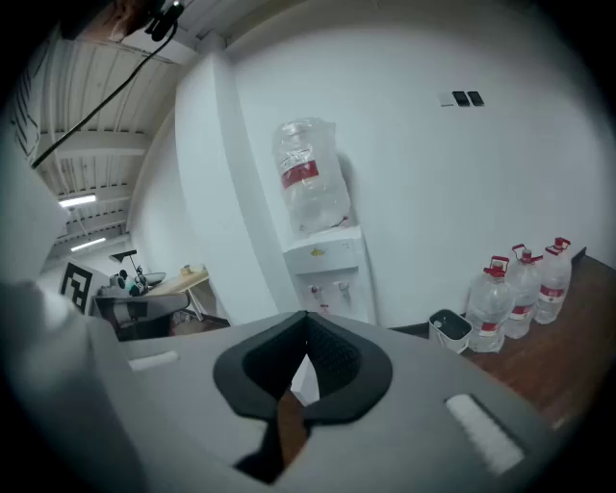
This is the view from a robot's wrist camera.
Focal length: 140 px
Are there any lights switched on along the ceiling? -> Yes, there are.
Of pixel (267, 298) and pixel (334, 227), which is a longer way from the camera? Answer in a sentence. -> Of pixel (267, 298) and pixel (334, 227), the one sitting further away is pixel (267, 298).
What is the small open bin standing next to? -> The large plastic bottles on the floor.
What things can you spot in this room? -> A water dispenser with a big bottle, three large bottles with red caps, a small bin, wall switches, a desk and ceiling lights.
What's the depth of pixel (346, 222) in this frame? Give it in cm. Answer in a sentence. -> The z-distance from the camera to pixel (346, 222) is 56.5 centimetres.
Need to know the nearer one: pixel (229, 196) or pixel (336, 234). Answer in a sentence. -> Comparing how far pixel (229, 196) and pixel (336, 234) are from the camera, the nearer is pixel (336, 234).
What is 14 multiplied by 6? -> 84
